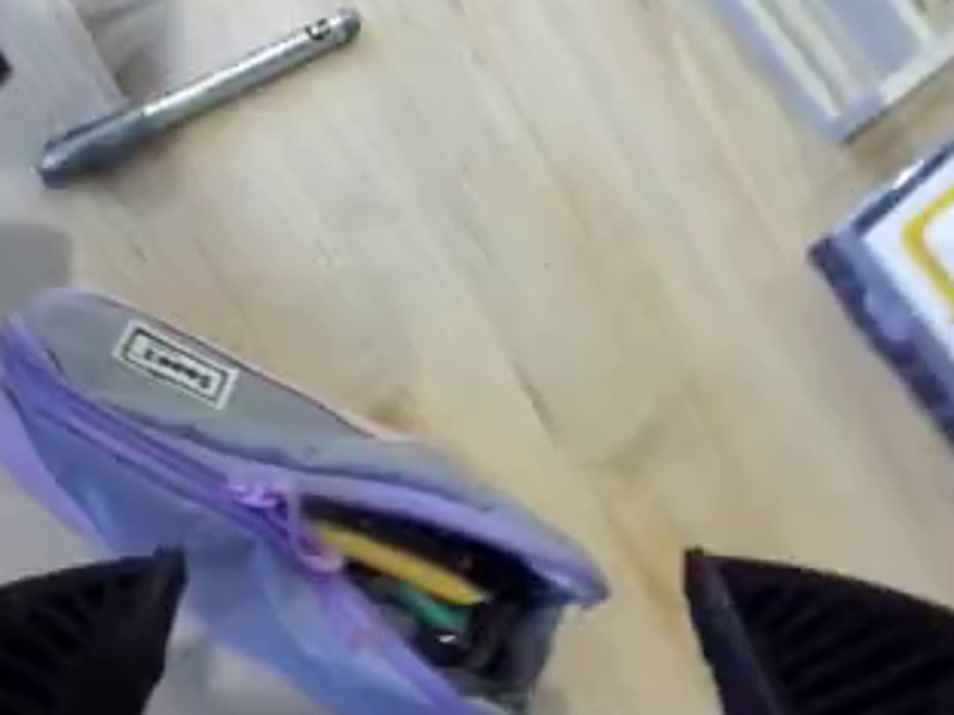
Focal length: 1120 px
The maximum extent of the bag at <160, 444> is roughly 21.1 cm.
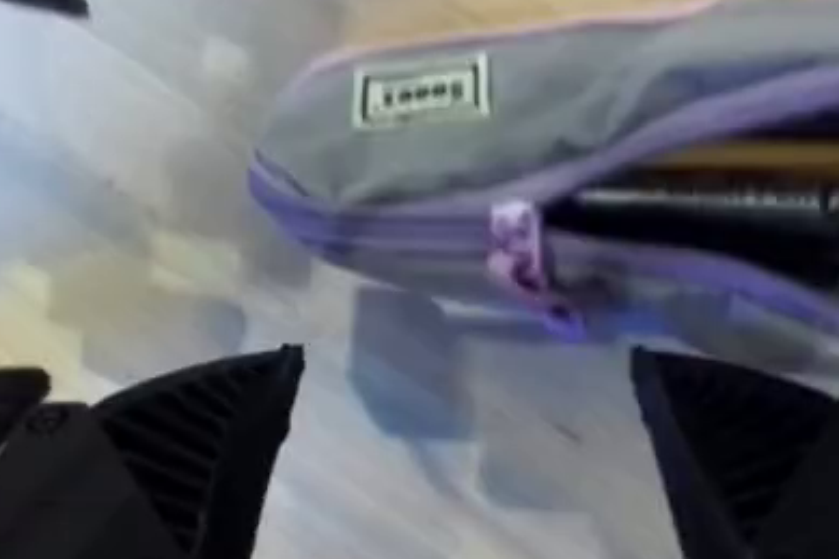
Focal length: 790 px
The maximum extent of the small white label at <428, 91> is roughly 3.9 cm.
